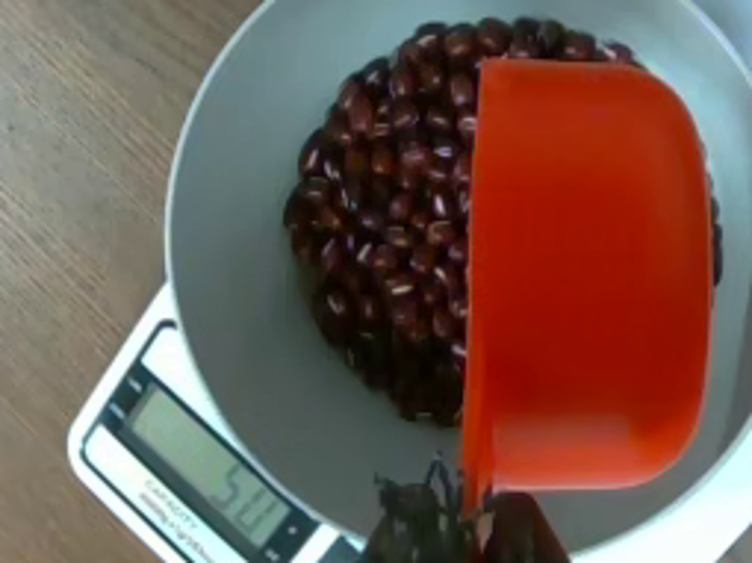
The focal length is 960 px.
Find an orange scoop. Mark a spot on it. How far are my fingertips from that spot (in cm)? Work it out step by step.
Where the fingertips would meet: pixel (476, 536), depth ≈ 9.5 cm
Orange scoop: pixel (588, 222), depth ≈ 10.9 cm
Forward = object depth - fingertip depth = 10.9 - 9.5 = 1.4 cm
Right of the fingertips ≈ 1.3 cm
Down from the fingertips ≈ -3.1 cm
Straight-line distance = √(forward² + right² + down²) = √(1.4² + 1.3² + (-3.1)²) = 3.6 cm
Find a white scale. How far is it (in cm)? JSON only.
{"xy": [260, 558], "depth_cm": 26.0}
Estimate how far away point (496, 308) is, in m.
0.106
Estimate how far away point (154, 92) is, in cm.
28.3
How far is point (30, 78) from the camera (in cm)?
29.2
